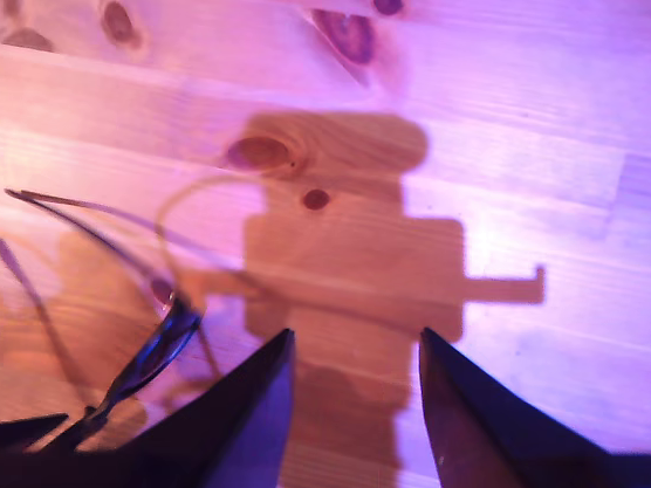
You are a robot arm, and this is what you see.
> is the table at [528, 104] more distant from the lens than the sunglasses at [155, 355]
Nope.
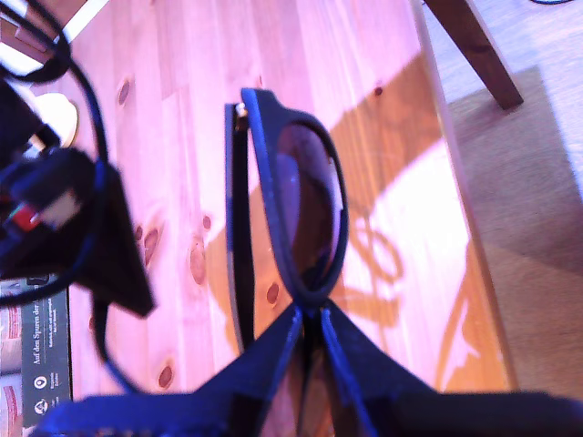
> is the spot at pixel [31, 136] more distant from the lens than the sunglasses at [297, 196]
Yep.
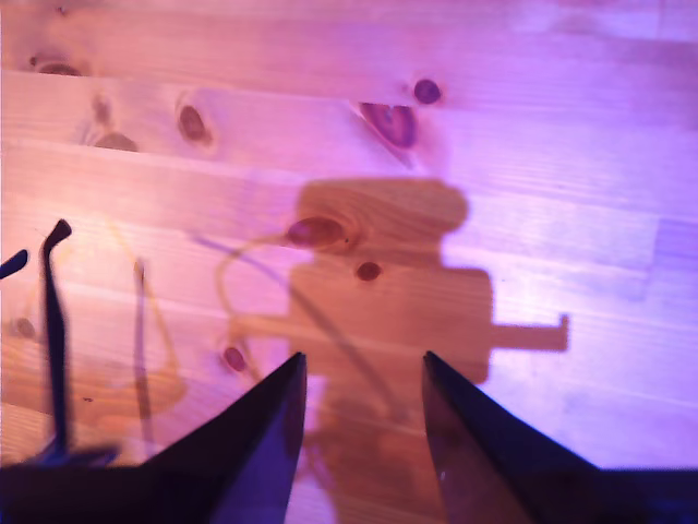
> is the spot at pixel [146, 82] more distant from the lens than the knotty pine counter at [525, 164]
Yep.
